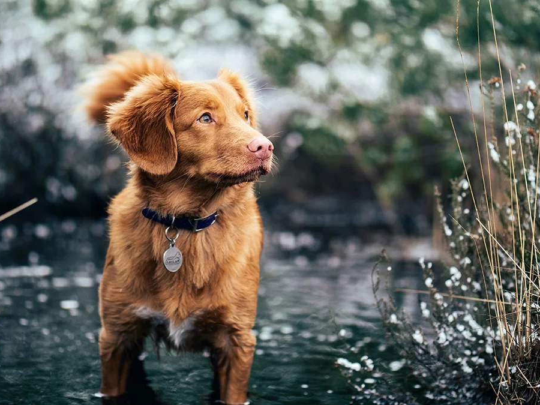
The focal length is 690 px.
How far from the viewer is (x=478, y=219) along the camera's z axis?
244 centimetres

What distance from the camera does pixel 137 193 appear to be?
10.2ft

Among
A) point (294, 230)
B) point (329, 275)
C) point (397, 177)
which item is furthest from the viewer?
point (294, 230)

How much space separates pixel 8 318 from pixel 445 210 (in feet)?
21.2

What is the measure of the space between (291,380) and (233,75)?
1710mm

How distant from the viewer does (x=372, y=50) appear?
975cm

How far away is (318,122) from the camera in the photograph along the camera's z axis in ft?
29.8

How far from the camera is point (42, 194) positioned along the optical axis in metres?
11.7

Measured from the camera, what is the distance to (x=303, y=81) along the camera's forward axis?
394 inches

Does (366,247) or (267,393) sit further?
(366,247)

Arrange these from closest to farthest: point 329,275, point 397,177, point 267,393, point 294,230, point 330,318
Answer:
point 267,393
point 330,318
point 329,275
point 397,177
point 294,230

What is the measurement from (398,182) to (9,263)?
4.91 meters

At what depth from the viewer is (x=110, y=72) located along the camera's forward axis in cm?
378

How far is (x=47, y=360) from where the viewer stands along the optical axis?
13.3ft

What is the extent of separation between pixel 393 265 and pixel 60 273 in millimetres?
3832

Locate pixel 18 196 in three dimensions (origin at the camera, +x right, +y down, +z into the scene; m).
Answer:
(-4.24, -0.10, 11.49)

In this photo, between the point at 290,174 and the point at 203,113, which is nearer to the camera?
the point at 203,113

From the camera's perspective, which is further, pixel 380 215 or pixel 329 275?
pixel 380 215

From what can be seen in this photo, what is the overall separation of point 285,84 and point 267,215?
4003mm

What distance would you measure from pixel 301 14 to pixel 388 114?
2.15 metres

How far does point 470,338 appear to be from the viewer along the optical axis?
3246 mm

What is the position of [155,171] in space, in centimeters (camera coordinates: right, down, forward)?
(-49, -13, 290)

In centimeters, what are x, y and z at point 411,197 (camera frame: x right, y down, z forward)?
(255, -10, 1242)
